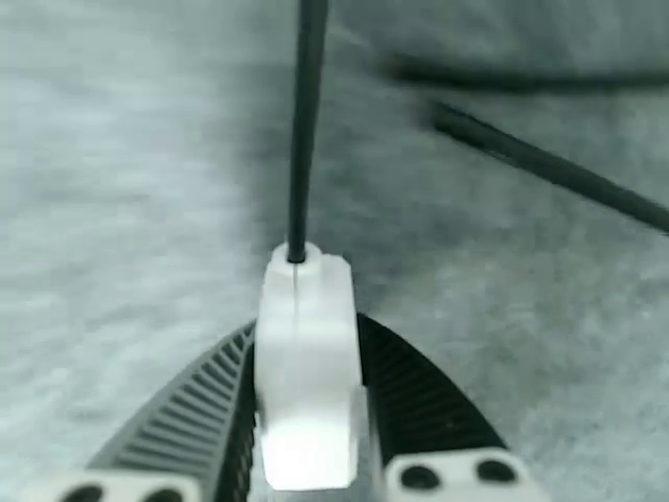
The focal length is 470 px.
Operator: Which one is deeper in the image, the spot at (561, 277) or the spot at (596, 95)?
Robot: The spot at (561, 277)
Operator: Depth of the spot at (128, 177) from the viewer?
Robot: 4.7 inches
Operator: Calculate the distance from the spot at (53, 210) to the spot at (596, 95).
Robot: 5.4 inches
